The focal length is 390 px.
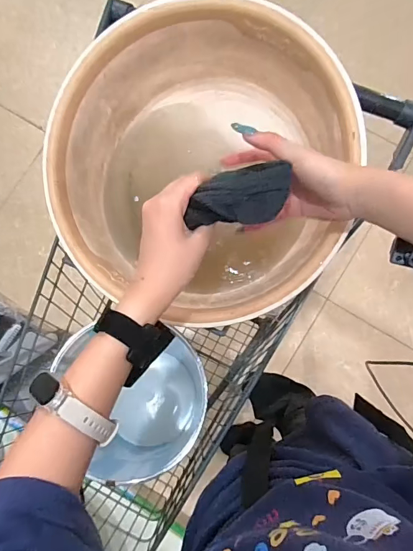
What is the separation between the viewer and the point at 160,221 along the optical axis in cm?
33.8

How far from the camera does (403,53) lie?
1.356 metres

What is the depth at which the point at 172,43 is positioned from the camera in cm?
46.4

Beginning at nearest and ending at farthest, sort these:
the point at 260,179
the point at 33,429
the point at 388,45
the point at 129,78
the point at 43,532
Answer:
the point at 43,532
the point at 33,429
the point at 260,179
the point at 129,78
the point at 388,45

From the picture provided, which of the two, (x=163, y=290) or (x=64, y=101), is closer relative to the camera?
(x=163, y=290)

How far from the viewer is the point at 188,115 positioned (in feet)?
1.805

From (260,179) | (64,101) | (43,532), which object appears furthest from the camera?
(64,101)

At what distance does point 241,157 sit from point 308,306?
0.969 meters

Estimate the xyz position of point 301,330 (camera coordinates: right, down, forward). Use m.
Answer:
(0.322, 0.188, 1.313)

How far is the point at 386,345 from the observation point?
130.6cm

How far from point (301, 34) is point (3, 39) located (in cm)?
168.5

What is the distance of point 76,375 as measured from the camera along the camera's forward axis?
29.3cm

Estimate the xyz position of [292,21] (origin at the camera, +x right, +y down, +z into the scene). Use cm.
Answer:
(8.5, -25.3, 39.2)

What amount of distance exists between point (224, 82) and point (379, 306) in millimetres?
1020

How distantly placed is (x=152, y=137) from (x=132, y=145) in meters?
0.031

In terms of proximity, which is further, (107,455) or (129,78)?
(107,455)

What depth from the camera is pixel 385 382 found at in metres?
1.264

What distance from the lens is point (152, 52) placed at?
0.464 metres

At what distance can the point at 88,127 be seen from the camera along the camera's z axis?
0.486 meters

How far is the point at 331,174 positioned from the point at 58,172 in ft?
1.017

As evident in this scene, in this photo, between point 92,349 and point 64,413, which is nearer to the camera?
point 64,413

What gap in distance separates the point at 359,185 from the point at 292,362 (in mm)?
1065

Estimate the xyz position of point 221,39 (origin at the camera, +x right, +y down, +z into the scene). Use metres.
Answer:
(0.018, -0.276, 0.459)
